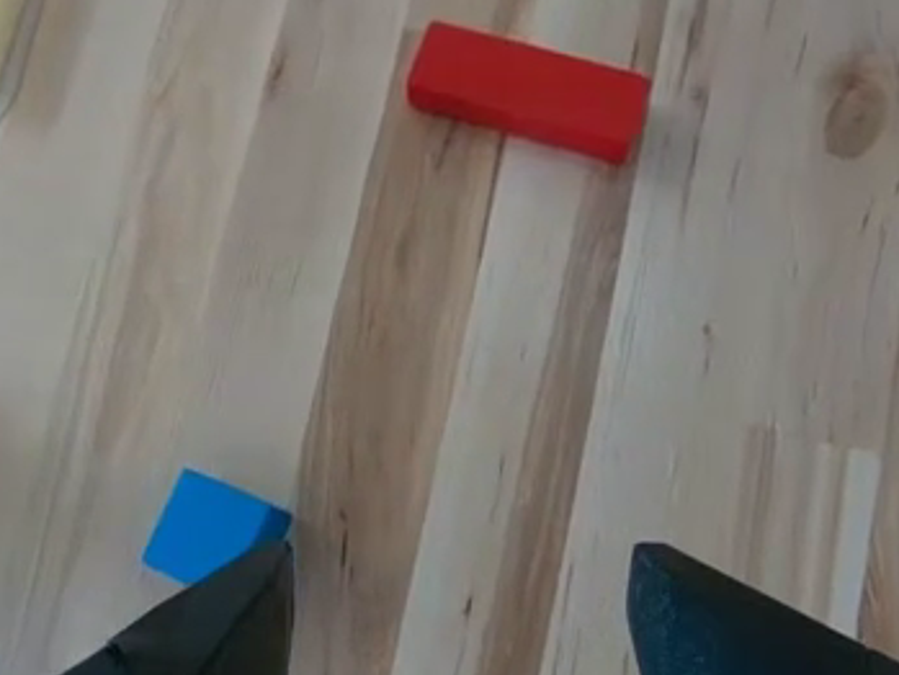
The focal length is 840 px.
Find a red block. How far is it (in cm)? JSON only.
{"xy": [501, 83], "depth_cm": 27.2}
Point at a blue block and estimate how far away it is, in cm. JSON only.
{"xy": [220, 521], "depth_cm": 24.1}
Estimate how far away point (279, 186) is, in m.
0.29
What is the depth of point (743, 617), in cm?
8.4
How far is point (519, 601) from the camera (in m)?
0.26
